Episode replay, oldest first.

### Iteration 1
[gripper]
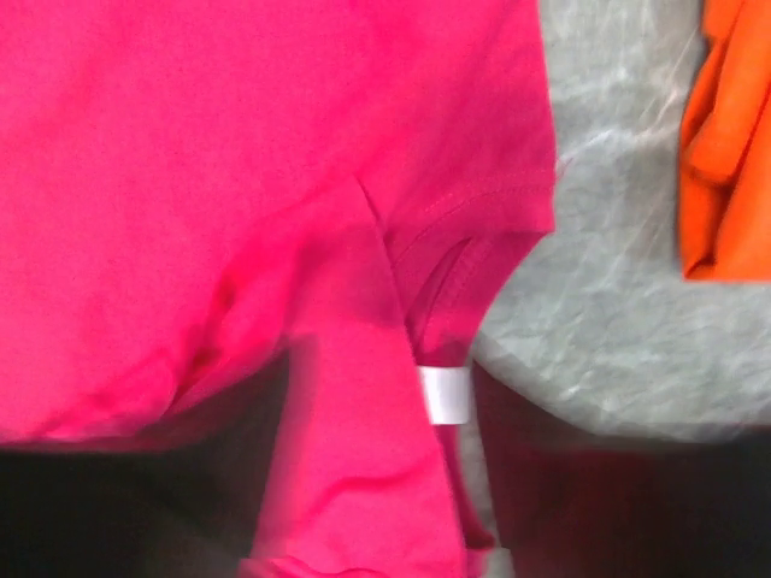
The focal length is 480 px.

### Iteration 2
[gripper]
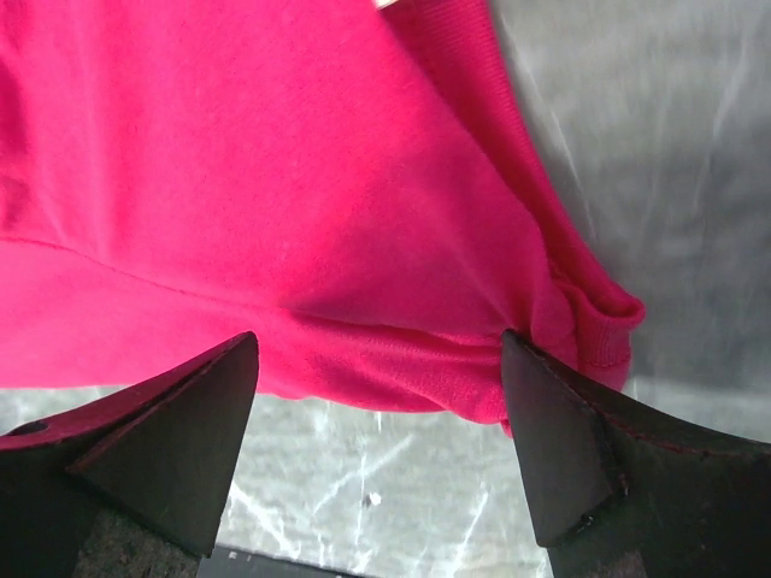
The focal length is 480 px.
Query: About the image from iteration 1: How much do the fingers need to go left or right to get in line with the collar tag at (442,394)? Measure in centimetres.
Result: right 2.6 cm
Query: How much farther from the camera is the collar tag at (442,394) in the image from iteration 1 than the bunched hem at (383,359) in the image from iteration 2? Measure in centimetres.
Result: 4.9 cm
